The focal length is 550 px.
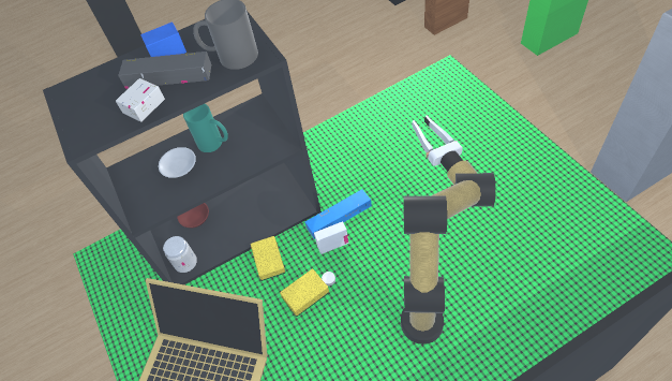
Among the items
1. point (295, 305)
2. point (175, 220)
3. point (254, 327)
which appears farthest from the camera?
point (175, 220)

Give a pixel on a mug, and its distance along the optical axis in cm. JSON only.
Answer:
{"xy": [205, 129], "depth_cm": 133.6}

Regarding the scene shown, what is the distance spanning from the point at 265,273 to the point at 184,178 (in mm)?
339

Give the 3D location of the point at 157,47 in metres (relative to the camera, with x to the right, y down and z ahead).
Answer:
(-0.379, -0.302, 1.150)

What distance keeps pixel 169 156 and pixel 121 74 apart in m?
0.32

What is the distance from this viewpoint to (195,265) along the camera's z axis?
1.55 m

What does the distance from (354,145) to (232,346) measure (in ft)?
2.39

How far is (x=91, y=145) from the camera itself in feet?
3.48

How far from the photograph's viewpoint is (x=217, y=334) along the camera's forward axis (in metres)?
1.38

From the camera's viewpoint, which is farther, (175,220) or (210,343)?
(175,220)

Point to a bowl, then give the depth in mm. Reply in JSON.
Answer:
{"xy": [177, 162], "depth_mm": 1389}

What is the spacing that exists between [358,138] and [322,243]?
427mm

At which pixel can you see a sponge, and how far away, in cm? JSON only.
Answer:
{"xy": [267, 258], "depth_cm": 151.4}

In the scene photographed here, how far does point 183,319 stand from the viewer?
4.522ft

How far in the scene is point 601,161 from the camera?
8.026 feet

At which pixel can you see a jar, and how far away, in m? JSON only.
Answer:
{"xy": [179, 254], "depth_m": 1.461}

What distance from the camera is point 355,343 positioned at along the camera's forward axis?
1.38m

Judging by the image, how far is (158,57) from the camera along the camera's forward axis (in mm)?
1134

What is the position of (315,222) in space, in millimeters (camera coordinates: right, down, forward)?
(-59, 92, 1561)

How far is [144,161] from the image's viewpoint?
140.8 centimetres
